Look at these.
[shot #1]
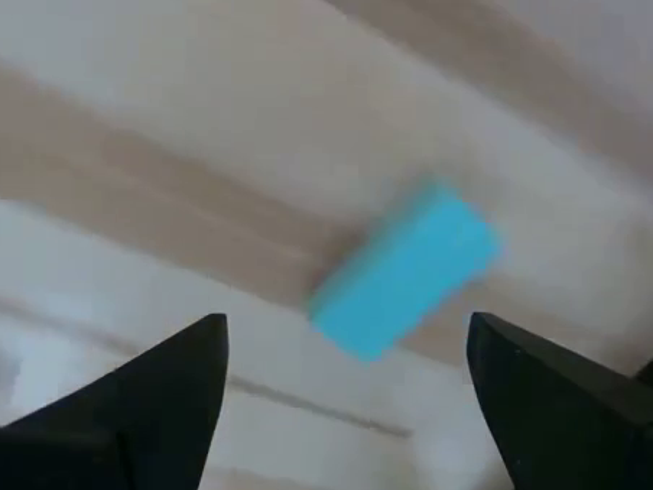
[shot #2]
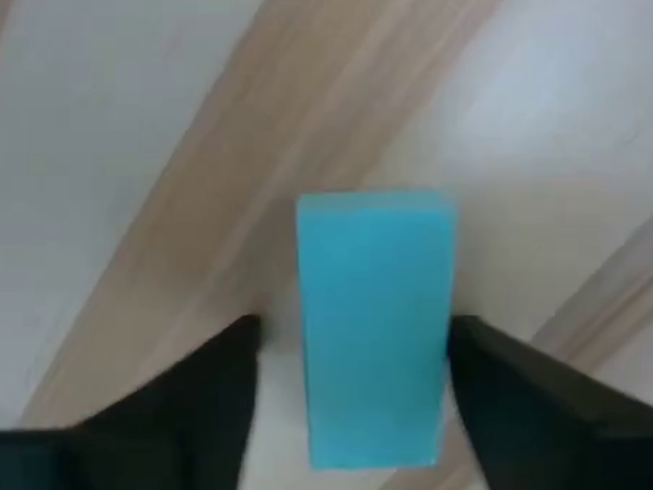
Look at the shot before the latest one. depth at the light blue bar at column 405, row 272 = 13.7 cm
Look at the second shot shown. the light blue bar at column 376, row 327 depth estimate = 8.5 cm
